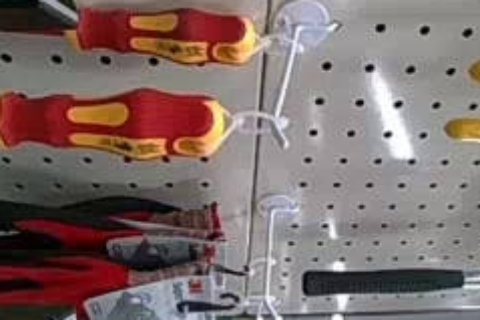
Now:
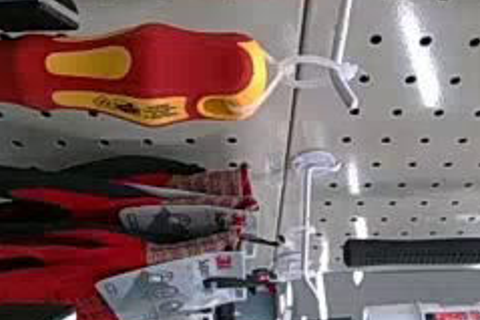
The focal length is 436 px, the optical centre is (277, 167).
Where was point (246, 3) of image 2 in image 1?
[214, 72]
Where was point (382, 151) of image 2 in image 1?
[334, 195]
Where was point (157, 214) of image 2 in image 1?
[139, 244]
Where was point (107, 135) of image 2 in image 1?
[97, 179]
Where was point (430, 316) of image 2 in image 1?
out of view
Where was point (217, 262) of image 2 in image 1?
[189, 286]
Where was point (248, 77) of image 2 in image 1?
[209, 125]
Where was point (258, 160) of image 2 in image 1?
[227, 202]
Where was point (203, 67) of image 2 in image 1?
[178, 118]
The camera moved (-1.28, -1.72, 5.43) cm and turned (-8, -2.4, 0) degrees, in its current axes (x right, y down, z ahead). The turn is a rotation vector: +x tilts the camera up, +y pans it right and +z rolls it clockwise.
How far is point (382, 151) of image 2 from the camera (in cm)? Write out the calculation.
In image 1: (334, 195)
Lens distortion: small
Without the rotation = (334, 195) rotated by (8, 2.4, 0) degrees = (353, 134)
Parallax in x = 353 - 382 = -29 px
Pixels from centre = 353 - 277 = 76 px
Depth = (focal length × move right - pixels from centre × move ahead) / parallax = (436 × (-1.28) - 76 × 5.43) / (-29) = (-558.08 - 412.68) / (-29) = -970.76 / (-29) = 33.5 cm
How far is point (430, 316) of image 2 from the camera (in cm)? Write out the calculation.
In image 1: out of view, so can't triangulate
Depth by eye ≈ 44.3 cm
